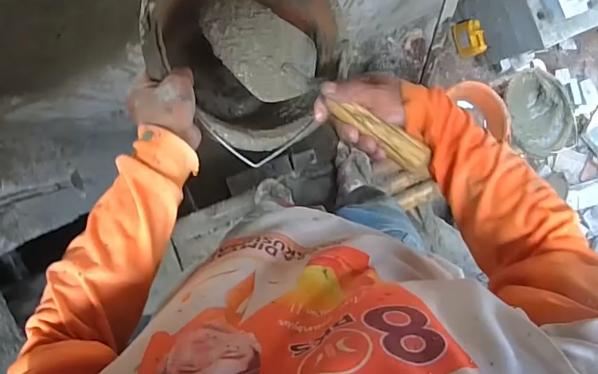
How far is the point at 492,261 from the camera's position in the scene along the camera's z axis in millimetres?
383

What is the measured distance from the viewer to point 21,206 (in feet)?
4.043

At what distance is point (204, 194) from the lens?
323.9 centimetres

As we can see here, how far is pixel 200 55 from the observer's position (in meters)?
0.596

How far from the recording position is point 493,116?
118.5 cm

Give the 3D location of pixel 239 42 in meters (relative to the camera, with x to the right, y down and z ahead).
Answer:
(-0.065, -0.161, 0.477)

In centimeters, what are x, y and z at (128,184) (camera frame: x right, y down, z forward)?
(-14.4, -0.1, 36.0)

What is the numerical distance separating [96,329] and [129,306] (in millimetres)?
40

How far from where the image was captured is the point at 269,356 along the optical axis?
0.226m

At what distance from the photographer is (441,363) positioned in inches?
7.89

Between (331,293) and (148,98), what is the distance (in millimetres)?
238

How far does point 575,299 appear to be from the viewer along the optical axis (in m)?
0.246

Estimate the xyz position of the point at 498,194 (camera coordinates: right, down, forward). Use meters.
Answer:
(0.182, 0.009, 0.377)

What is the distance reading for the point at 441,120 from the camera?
0.417 m
